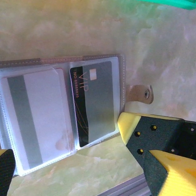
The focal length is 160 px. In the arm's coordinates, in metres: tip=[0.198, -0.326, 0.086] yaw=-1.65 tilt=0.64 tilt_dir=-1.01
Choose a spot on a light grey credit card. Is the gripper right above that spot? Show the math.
Light grey credit card: pixel (41, 118)
Spot straight below the gripper: (45, 121)
Error right in the image ~ -0.003 m
Error up in the image ~ 0.004 m
Image right, in the arm's axes = (cos(yaw), sin(yaw)) = (cos(-1.65), sin(-1.65)) = (-0.079, -0.997)
Image up, in the arm's axes = (-sin(yaw), cos(yaw)) = (0.997, -0.079)
Move = error right * image right + error up * image up = -0.003 * (-0.079, -0.997) + 0.004 * (0.997, -0.079) = (0.004, 0.003) m
Target = tip + move = (0.198, -0.326) + (0.004, 0.003) = (0.202, -0.323) m
Length of the move = sqrt(0.004**2 + 0.003**2) = 0.005 m
Lined up (within 0.02 m)? 0.005 < 0.02, so yes
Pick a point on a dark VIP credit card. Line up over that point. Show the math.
Dark VIP credit card: pixel (95, 102)
Spot straight below the gripper: (45, 121)
Error right in the image ~ 0.057 m
Error up in the image ~ 0.014 m
Image right, in the arm's axes = (cos(yaw), sin(yaw)) = (cos(-1.65), sin(-1.65)) = (-0.079, -0.997)
Image up, in the arm's axes = (-sin(yaw), cos(yaw)) = (0.997, -0.079)
Move = error right * image right + error up * image up = 0.057 * (-0.079, -0.997) + 0.014 * (0.997, -0.079) = (0.009, -0.058) m
Target = tip + move = (0.198, -0.326) + (0.009, -0.058) = (0.207, -0.384) m
Length of the move = sqrt(0.009**2 + (-0.058)**2) = 0.059 m
Lined up before the move (within 0.02 m)? 0.059 >= 0.02, so no
